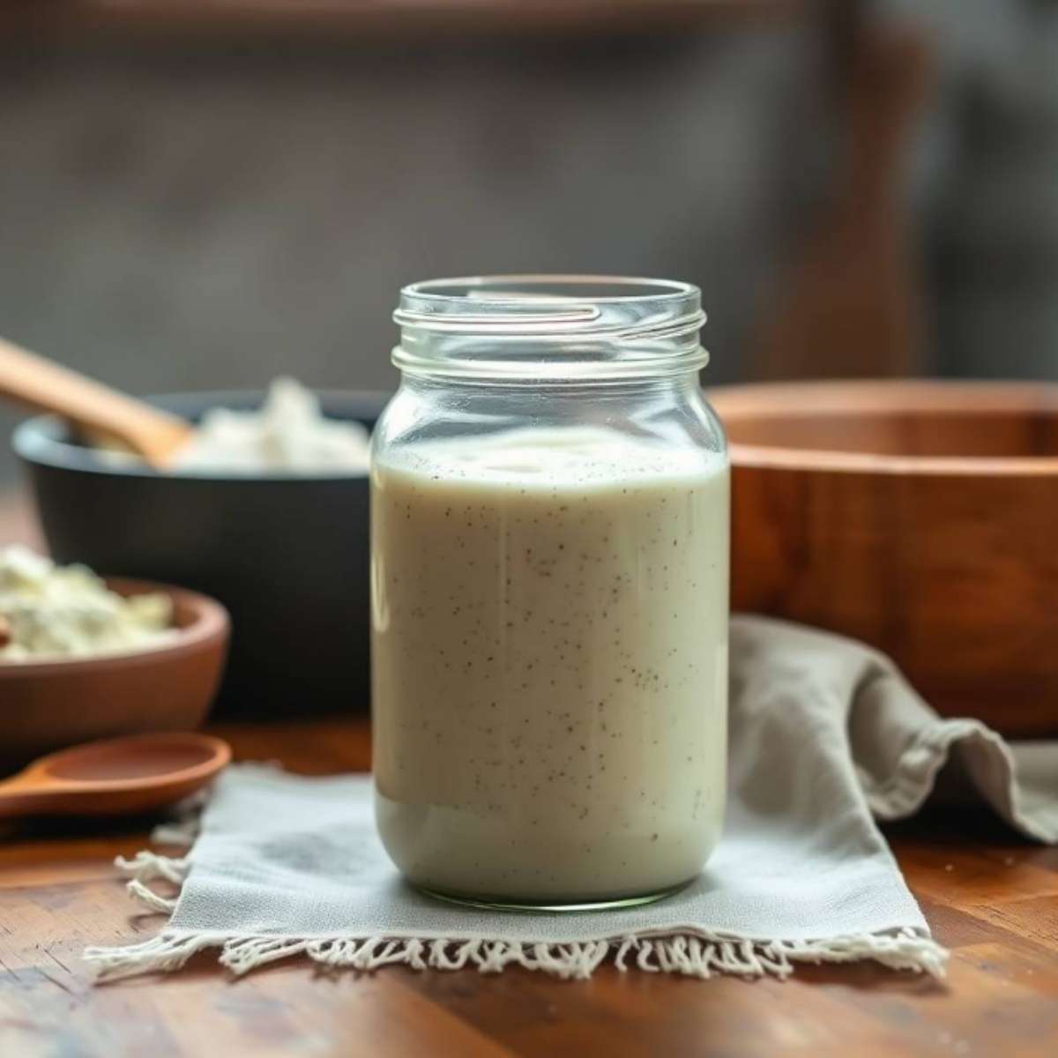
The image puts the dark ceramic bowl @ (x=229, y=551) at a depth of 0.861 m.
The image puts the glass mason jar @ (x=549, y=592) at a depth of 0.659 m.
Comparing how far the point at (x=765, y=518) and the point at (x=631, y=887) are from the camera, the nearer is the point at (x=631, y=887).
